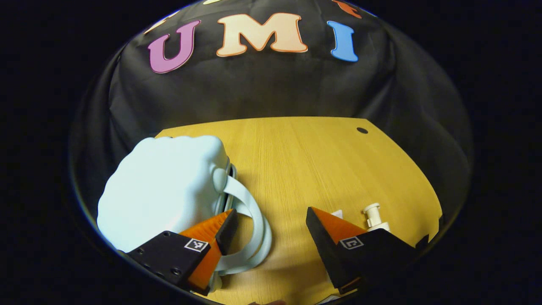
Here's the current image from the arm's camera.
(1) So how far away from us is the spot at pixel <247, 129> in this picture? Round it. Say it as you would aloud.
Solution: fifty centimetres
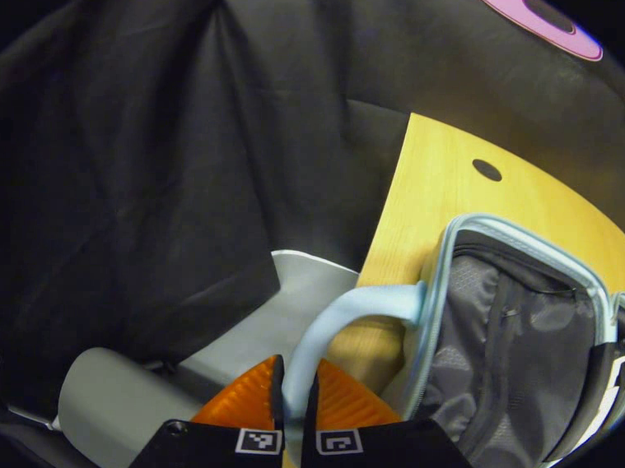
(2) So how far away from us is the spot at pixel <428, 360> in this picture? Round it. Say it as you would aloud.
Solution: eleven centimetres
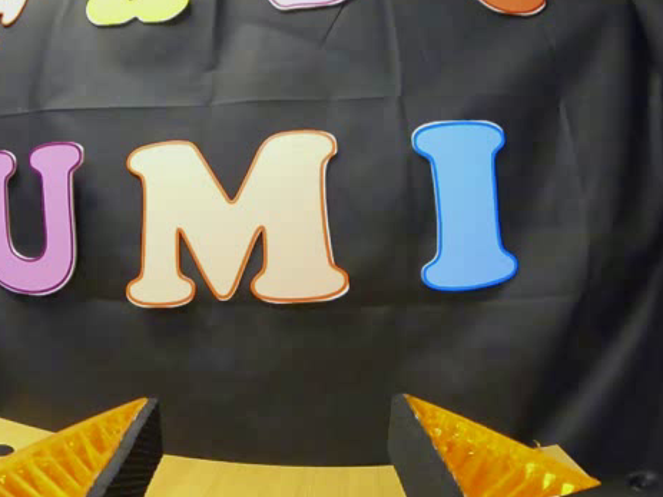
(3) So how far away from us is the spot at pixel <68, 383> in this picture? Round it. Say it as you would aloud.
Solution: seventy-seven centimetres
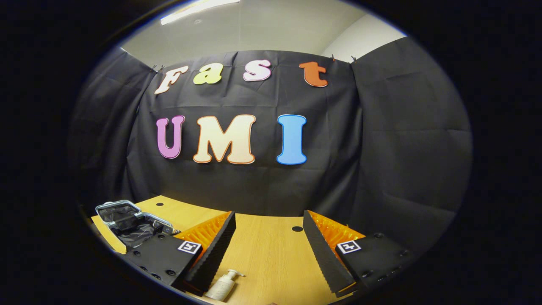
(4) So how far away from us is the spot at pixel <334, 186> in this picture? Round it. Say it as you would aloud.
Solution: eighty centimetres
